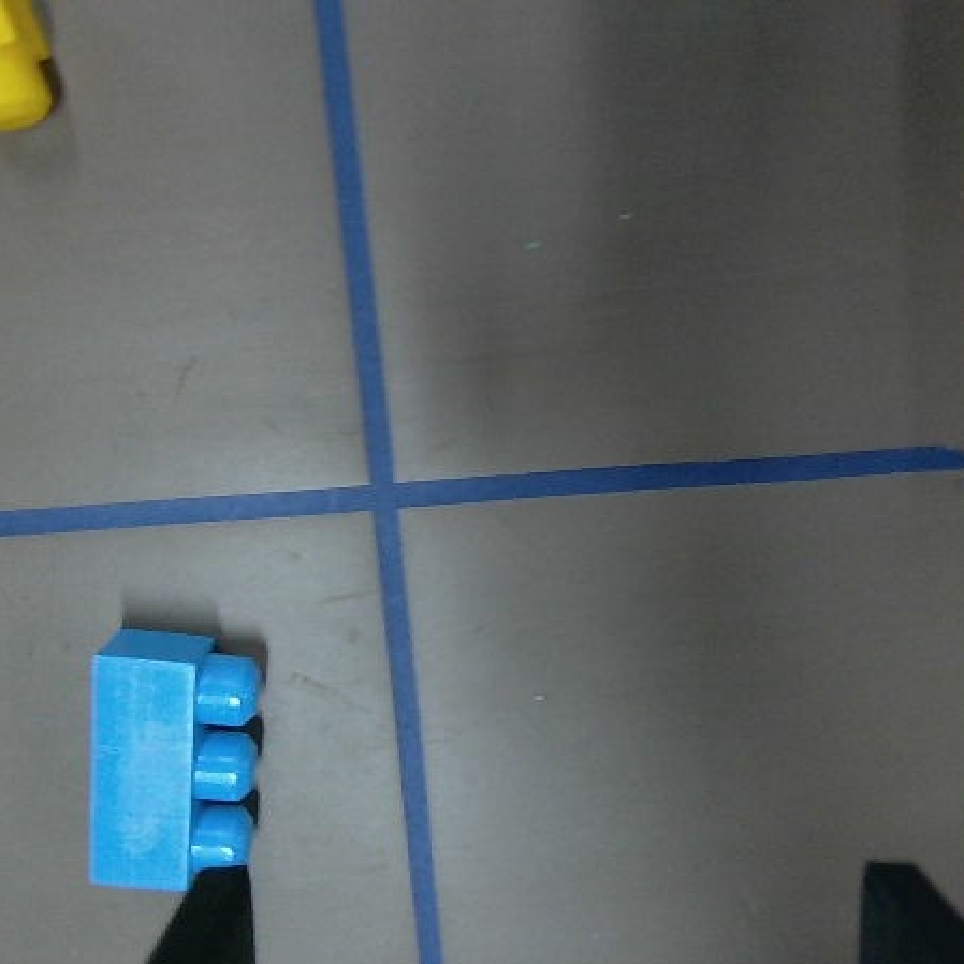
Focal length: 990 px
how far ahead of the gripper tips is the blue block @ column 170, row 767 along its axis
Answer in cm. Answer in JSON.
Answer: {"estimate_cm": 20.6}
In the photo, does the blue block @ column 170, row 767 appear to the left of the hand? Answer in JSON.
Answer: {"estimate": true}
